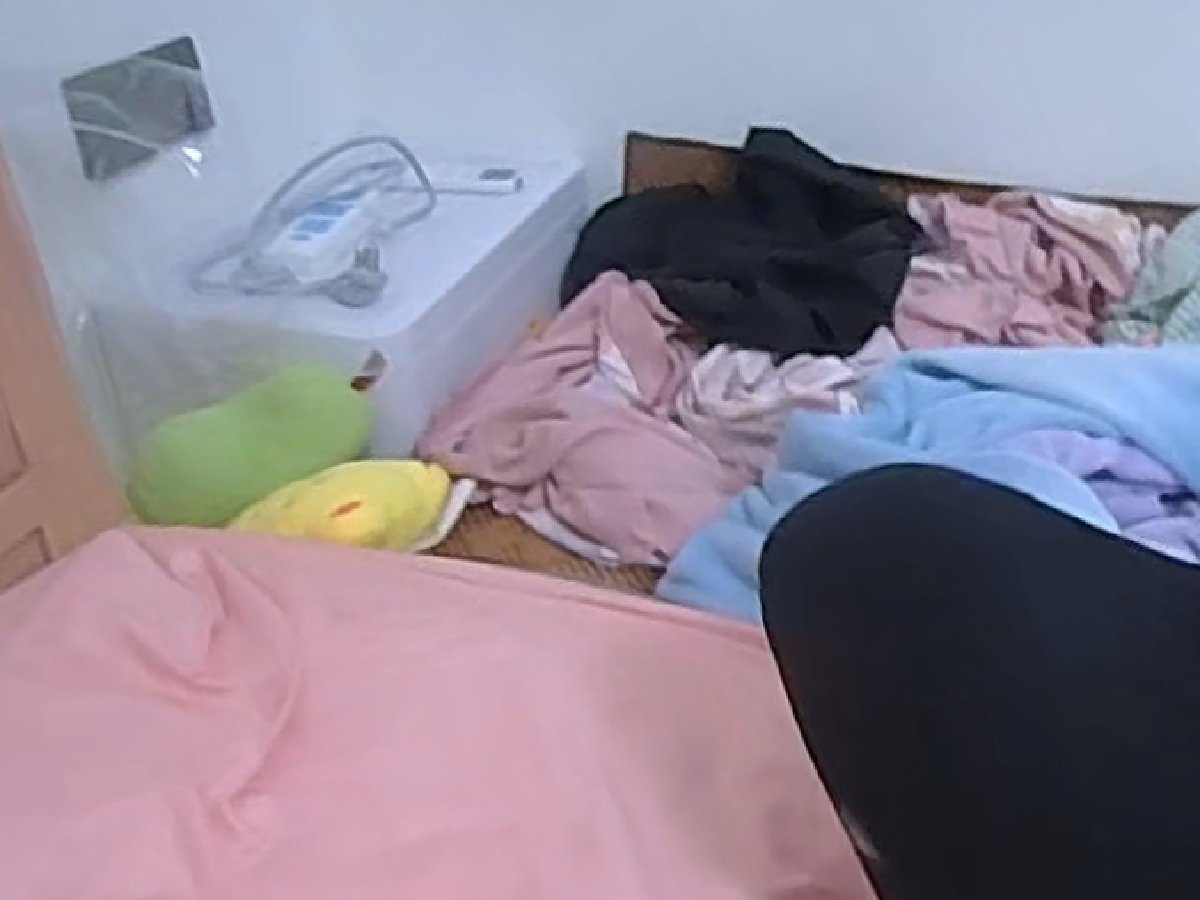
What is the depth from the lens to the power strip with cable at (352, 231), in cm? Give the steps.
Edge pixels: (193, 283), (522, 175)
Actual size parallel to the image plane ≈ 29.6 cm
Size in pixels = sqrt((522 - 193)^2 + (283 - 175)^2) = 346 px
Focal length ≈ 1230 px
Distance from the camera = focal length * actual size / size in pixels = 1230 * 29.6 / 346 = 105.2 cm
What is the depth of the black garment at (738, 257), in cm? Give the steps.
Edge pixels: (574, 244), (918, 241)
Actual size parallel to the image plane ≈ 29.9 cm
Size in pixels = sqrt((918 - 574)^2 + (244 - 241)^2) = 344 px
Distance from the camera = focal length * actual size / size in pixels = 1230 * 29.9 / 344 = 106.9 cm
